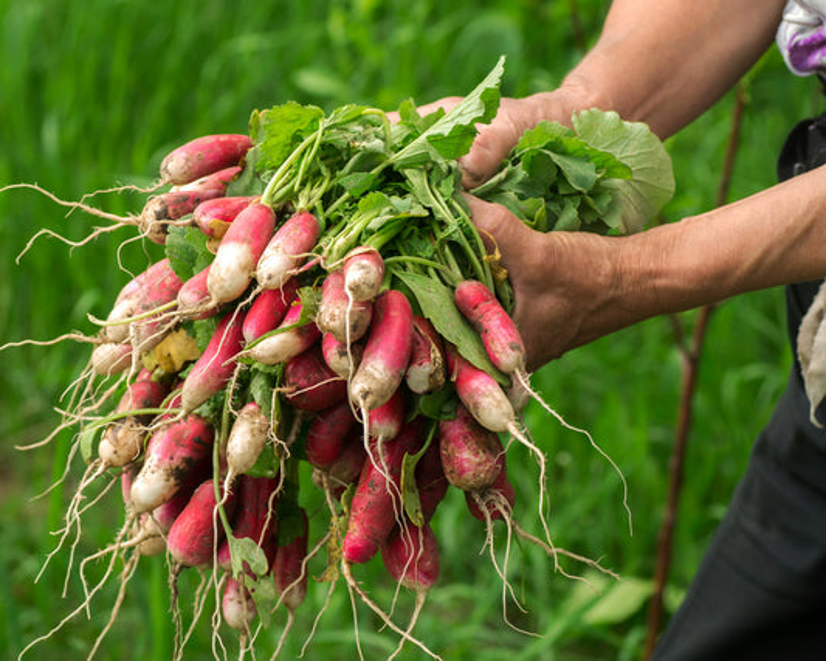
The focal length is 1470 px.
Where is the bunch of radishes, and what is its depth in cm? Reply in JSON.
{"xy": [324, 343], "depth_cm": 86.0}
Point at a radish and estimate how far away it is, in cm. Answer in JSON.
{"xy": [378, 495], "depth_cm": 87.9}
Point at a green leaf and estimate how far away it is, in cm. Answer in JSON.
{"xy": [634, 157], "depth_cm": 97.3}
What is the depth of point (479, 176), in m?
0.954
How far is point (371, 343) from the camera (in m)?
0.847
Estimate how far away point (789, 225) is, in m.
0.896
